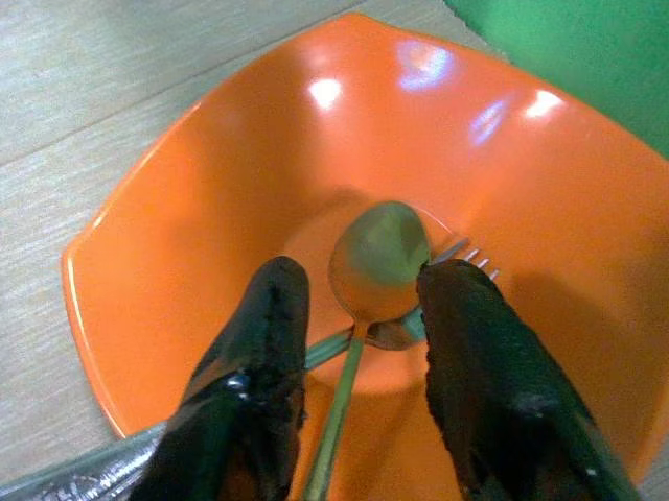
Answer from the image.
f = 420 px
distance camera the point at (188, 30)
Roughly 10.9 inches.
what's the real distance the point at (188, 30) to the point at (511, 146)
Roughly 8.8 inches.
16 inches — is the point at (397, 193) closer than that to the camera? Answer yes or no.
Yes.
